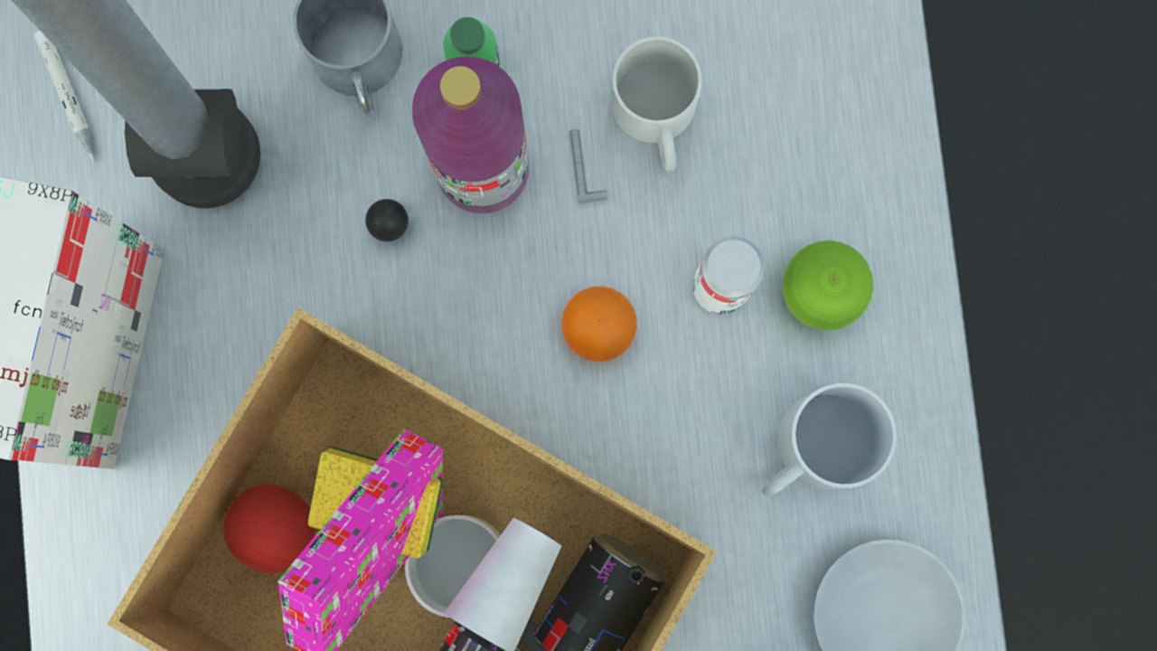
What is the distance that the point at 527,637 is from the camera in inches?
60.92

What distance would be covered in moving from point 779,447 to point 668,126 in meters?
0.309

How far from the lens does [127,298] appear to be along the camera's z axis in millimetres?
1519

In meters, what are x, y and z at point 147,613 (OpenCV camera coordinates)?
(-0.373, 0.250, 1.497)

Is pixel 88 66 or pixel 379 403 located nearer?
pixel 88 66

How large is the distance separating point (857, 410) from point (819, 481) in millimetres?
129

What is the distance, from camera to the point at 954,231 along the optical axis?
8.070 feet

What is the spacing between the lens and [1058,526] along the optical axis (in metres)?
2.415

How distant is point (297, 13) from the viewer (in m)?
1.531

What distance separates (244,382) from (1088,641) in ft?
4.438

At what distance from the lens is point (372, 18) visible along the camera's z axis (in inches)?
64.05

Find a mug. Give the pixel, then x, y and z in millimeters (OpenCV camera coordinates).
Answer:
[834,439], at (235, 105, 1585)

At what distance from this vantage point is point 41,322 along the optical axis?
130.3 centimetres

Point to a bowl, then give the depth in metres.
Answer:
[889, 601], 1.569 metres

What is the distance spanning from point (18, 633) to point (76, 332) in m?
0.978

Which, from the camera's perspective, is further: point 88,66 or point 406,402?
point 406,402

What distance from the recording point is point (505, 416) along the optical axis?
159.1 centimetres

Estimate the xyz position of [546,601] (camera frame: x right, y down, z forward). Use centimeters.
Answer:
(-2.9, 25.1, 157.0)
